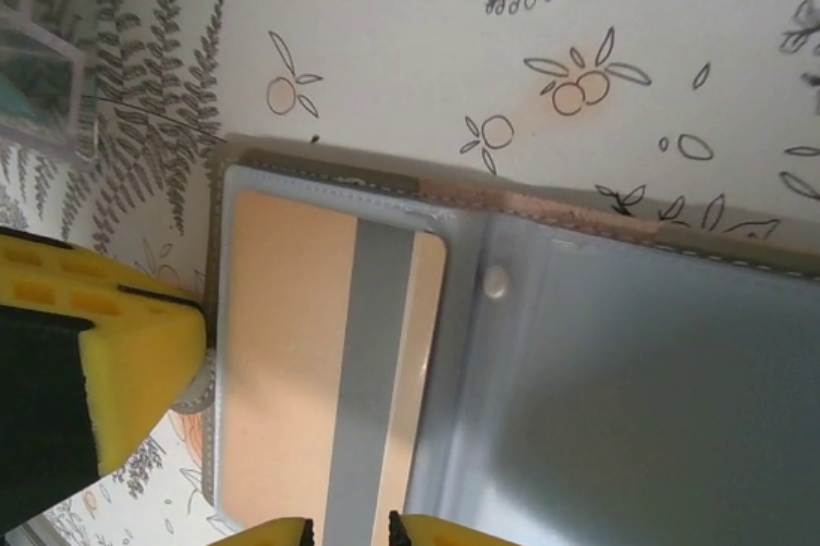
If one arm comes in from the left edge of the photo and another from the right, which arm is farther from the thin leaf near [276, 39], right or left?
right
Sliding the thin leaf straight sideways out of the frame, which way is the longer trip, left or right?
right
